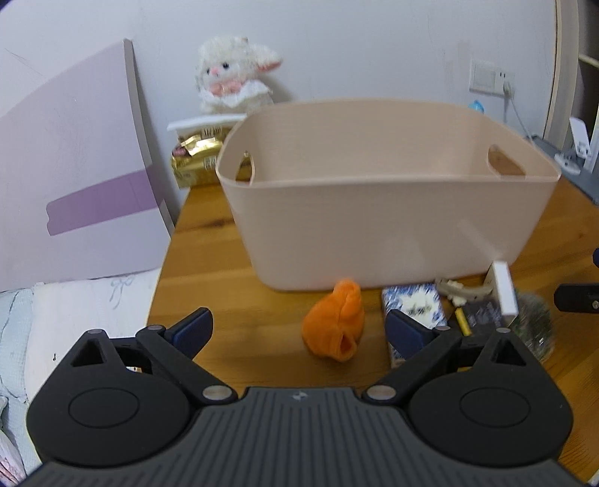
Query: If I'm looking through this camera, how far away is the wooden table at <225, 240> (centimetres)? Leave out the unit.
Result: 31.9
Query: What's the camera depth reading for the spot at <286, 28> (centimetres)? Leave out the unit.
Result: 44.8
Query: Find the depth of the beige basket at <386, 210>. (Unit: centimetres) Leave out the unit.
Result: 17.1
